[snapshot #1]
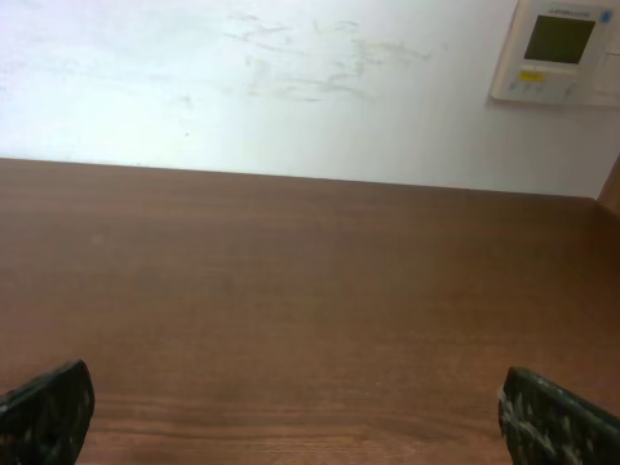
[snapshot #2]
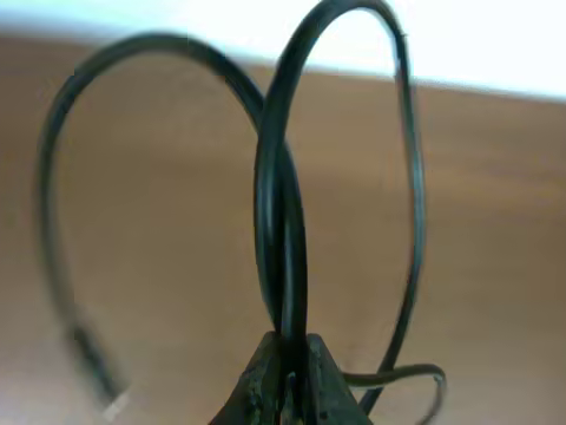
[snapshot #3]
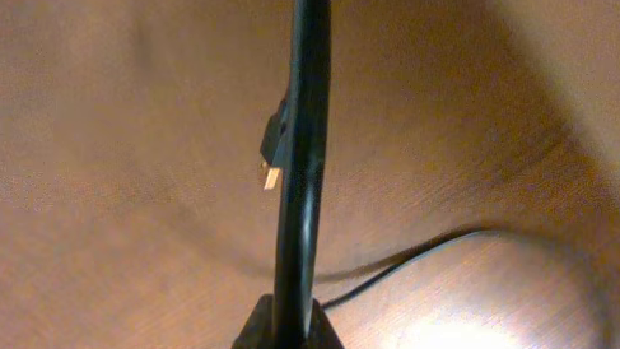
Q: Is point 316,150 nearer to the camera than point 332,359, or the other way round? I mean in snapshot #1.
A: That's point 332,359.
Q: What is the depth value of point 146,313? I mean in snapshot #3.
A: Roughly 12.4 in.
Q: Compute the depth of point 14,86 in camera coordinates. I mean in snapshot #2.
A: Around 20.0 in.
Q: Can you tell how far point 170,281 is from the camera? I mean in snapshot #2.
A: About 16.5 in from the camera.
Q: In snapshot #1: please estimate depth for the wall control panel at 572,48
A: Roughly 22.9 in from the viewpoint.
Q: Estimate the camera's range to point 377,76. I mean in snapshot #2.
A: The depth is 18.3 in.
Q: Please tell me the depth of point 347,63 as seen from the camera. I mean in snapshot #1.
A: Looks like 22.3 in.
